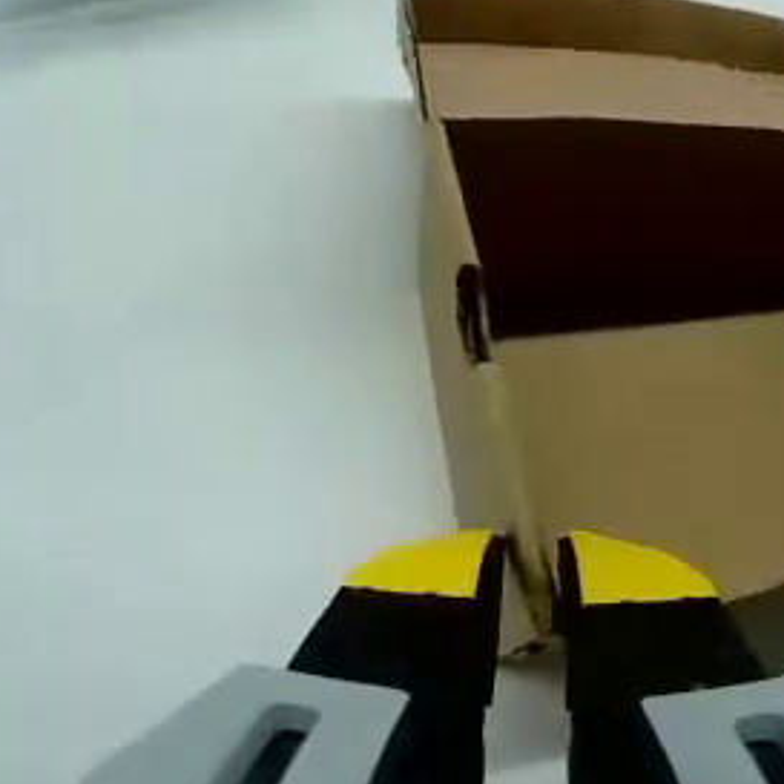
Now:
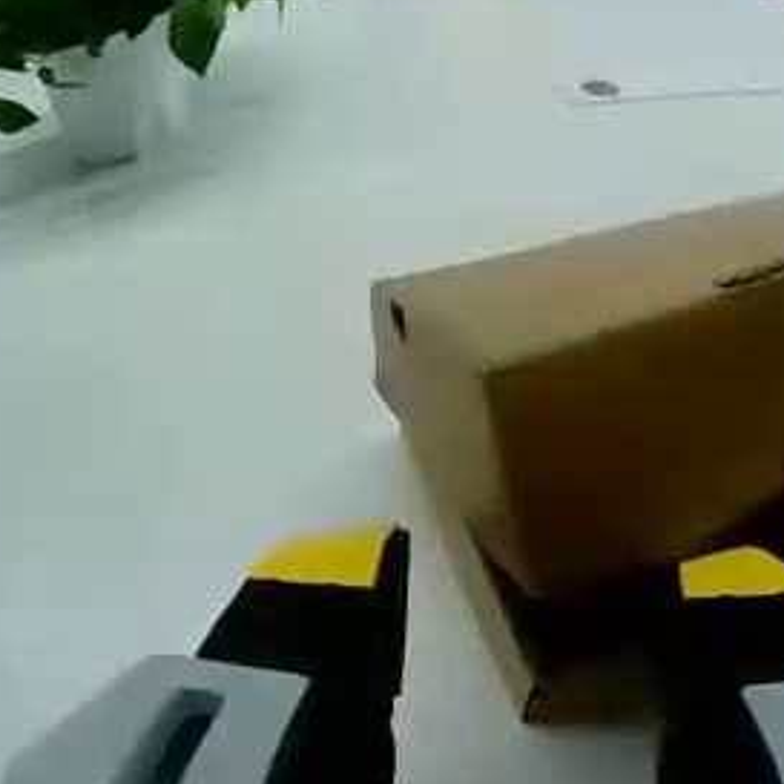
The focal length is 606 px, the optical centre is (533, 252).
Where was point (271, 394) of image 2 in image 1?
[266, 234]
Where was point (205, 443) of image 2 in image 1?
[183, 277]
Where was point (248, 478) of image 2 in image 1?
[223, 321]
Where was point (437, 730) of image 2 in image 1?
hidden
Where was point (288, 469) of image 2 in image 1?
[269, 318]
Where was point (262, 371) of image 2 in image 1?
[261, 208]
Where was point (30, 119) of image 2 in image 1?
out of view
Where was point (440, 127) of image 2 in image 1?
out of view
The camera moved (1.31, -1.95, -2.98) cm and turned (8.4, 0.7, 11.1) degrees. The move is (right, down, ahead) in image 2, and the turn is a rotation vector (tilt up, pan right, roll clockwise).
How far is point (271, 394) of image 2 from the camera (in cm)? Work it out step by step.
Same point in image 1: (266, 234)
Lens distortion: too large to triangulate
Depth ≈ 28.6 cm
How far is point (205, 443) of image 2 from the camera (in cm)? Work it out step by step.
Same point in image 1: (183, 277)
Lens distortion: too large to triangulate
Depth ≈ 25.7 cm
